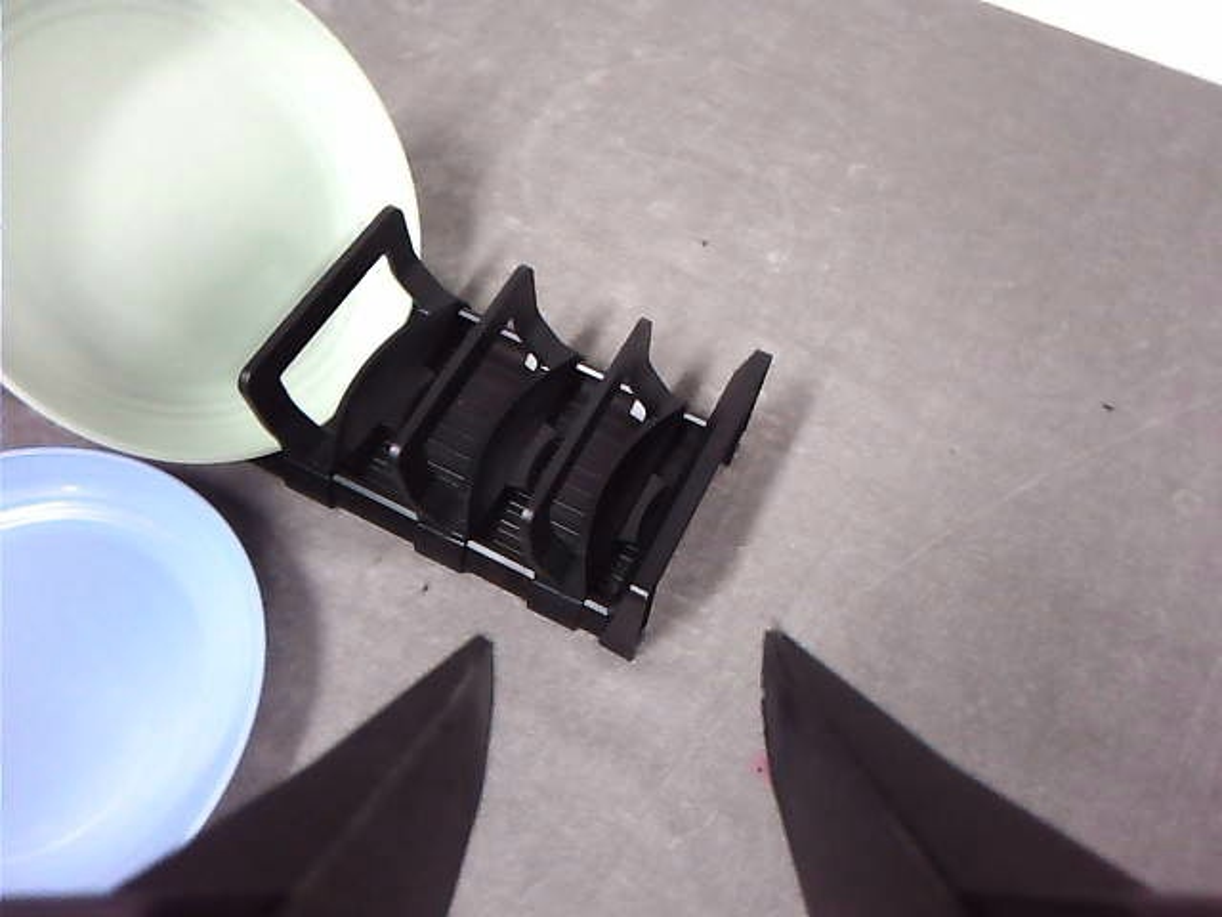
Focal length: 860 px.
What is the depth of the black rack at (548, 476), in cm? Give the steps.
True size ≈ 17.5 cm
Edge pixels: (296, 305), (696, 505)
Apparent size = √((696 − 296)² + (505 − 305)²) = 447 px
Depth = focal length × true size ÷ apparent size = 860 × 17.5 ÷ 447 = 33.7 cm
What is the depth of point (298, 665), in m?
0.355
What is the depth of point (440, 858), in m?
0.097
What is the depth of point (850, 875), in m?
0.086
